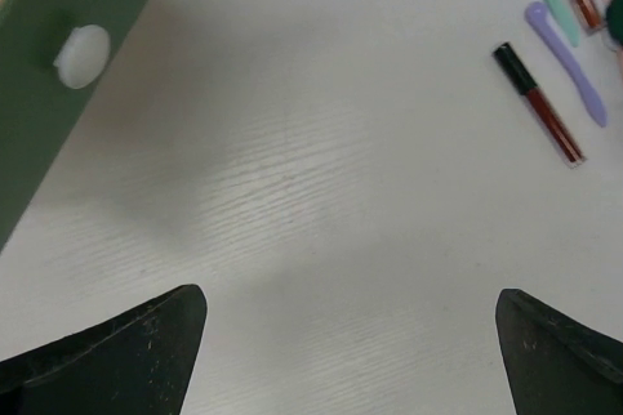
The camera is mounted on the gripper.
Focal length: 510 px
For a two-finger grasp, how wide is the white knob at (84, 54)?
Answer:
about 0.015 m
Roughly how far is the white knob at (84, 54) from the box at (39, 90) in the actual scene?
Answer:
about 0.017 m
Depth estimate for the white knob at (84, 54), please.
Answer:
about 0.154 m
